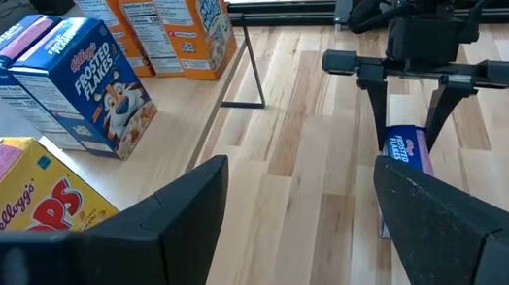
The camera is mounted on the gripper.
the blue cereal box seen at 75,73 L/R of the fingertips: Left.
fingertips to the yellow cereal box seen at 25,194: 6.7 inches.
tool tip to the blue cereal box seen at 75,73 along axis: 6.1 inches.
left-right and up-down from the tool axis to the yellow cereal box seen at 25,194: Left by 6.1 inches / down by 1.9 inches.
